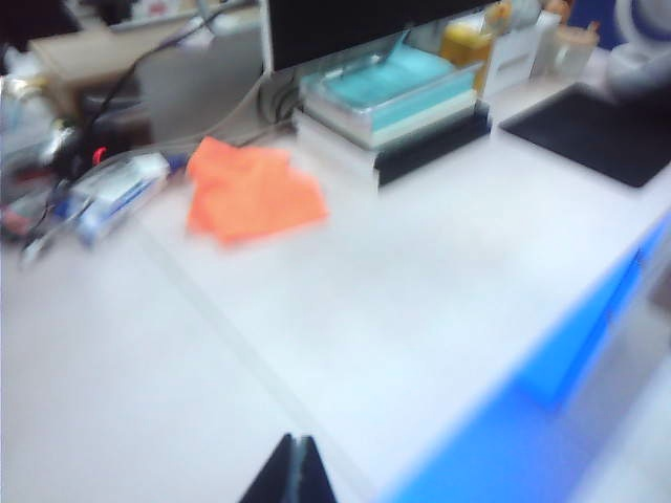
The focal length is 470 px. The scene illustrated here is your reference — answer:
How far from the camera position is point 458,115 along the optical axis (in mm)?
841

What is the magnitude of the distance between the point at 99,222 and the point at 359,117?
0.397 m

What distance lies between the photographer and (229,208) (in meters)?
0.662

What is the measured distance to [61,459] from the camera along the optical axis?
42.3cm

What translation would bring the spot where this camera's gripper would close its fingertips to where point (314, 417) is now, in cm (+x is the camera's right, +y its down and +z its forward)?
(-2.0, 12.1, 36.5)

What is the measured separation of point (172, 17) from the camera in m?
0.892

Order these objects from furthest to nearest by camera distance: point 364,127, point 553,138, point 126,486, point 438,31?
point 438,31
point 553,138
point 364,127
point 126,486

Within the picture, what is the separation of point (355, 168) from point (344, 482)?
485mm

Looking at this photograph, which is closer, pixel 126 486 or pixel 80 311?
pixel 126 486

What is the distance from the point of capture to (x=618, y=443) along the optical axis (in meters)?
1.282

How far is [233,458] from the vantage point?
16.88 inches

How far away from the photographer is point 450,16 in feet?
2.685

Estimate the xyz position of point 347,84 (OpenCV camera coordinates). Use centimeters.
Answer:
(0.5, -28.2, 79.7)

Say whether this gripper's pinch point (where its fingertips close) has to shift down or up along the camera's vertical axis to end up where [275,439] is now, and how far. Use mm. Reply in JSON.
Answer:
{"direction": "down", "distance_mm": 136}

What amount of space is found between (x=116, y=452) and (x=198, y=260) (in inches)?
9.97

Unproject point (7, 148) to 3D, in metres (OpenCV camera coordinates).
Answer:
(-0.471, -0.146, 0.667)

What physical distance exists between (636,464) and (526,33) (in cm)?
110.3

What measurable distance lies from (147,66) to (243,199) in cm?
23.5

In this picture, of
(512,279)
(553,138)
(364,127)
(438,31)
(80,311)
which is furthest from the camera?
(438,31)

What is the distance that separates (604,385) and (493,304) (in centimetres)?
108.3

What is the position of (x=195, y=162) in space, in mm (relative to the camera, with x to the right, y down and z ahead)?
(-211, -128, 677)

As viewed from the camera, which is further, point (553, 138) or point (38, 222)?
point (553, 138)

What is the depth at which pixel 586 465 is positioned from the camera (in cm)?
123.4

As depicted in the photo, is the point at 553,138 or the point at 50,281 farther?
the point at 553,138

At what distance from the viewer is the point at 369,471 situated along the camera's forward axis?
425 millimetres

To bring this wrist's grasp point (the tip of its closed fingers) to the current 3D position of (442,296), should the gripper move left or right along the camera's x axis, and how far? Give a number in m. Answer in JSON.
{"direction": "right", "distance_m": 0.130}

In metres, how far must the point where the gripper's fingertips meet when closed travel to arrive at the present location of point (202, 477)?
0.376
